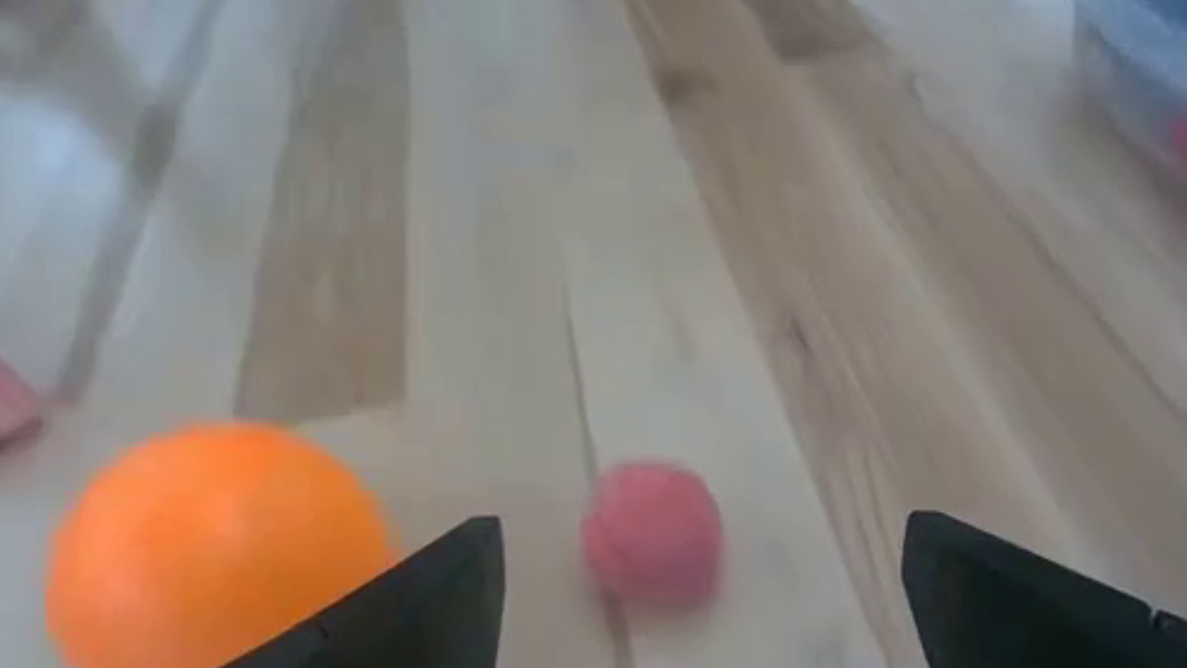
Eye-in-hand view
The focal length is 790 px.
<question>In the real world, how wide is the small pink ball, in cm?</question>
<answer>2.5cm.</answer>
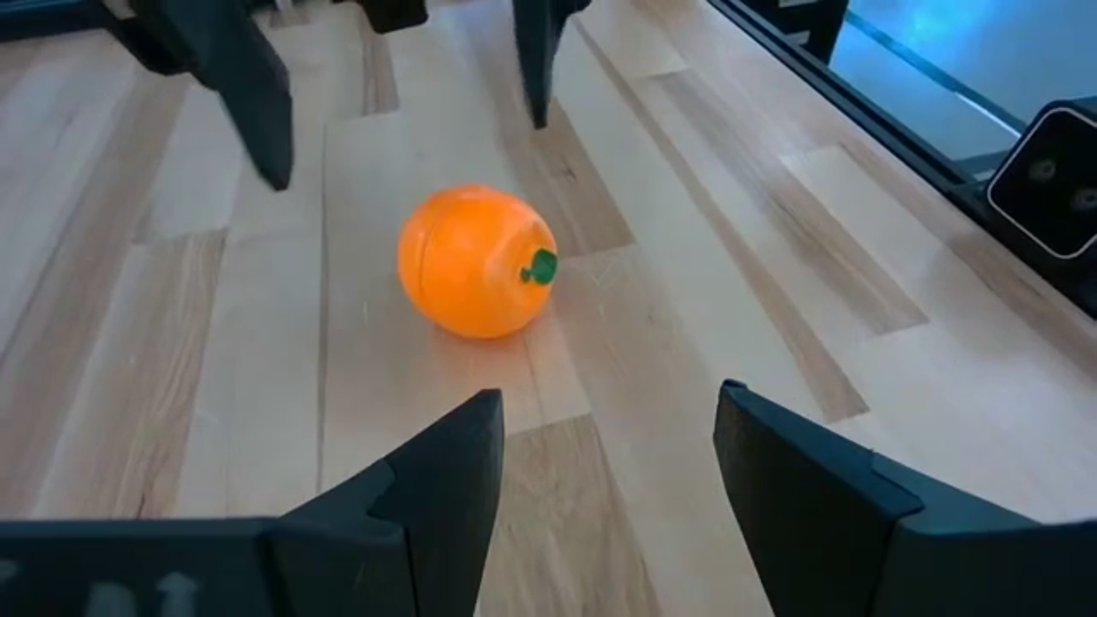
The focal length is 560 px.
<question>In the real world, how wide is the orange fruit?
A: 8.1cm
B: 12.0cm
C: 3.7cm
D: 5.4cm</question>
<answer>D: 5.4cm</answer>
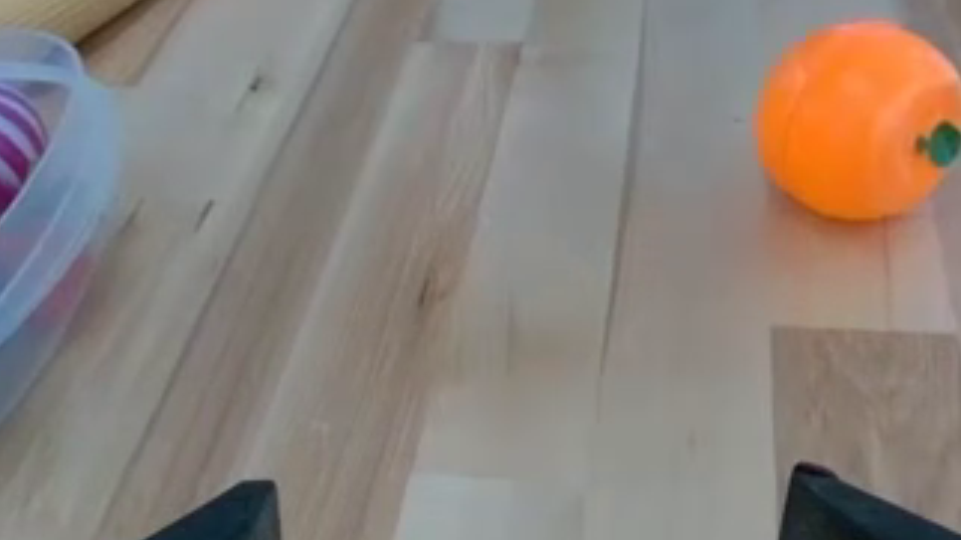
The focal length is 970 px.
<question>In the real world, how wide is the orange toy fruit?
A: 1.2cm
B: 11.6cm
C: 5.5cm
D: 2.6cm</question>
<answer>C: 5.5cm</answer>
